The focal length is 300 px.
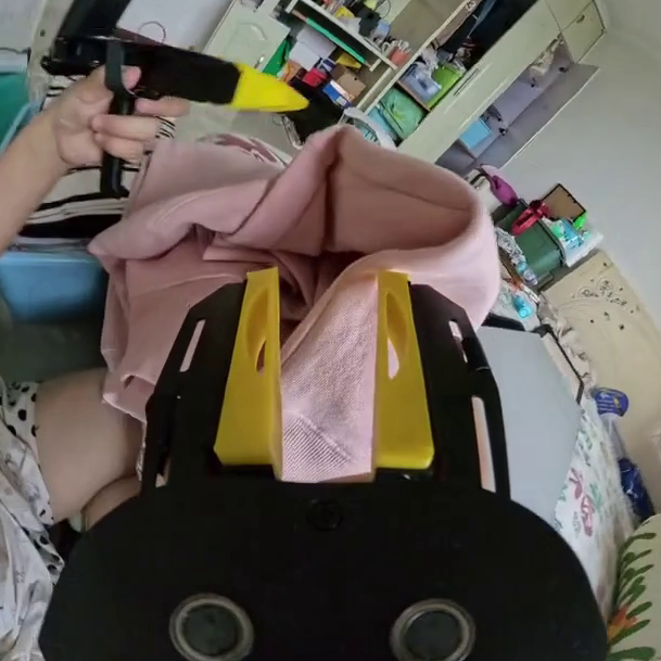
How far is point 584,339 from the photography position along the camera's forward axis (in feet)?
6.657

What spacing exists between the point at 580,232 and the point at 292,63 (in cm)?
290.8

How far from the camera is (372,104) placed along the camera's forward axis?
217.1 cm

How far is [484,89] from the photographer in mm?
2121

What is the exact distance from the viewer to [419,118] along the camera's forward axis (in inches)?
93.79

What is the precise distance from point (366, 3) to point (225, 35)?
1.296 meters

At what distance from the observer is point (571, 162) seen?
2.126 meters

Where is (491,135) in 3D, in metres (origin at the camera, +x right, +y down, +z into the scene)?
(1.863, -2.137, 2.720)

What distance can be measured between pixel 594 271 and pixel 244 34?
11.116 ft

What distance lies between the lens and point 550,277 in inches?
91.09

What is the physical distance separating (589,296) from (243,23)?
136.11 inches

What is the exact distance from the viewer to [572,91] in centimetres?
190.1

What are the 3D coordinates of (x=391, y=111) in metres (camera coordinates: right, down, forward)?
(0.578, -1.985, 2.305)

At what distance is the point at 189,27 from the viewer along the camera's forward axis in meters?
1.613

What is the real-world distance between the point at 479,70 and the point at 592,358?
2722 mm

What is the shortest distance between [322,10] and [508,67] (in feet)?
6.202

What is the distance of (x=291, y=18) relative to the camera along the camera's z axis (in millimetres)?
1545

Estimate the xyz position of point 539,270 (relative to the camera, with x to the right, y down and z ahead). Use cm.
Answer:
(178.9, -44.4, 222.0)
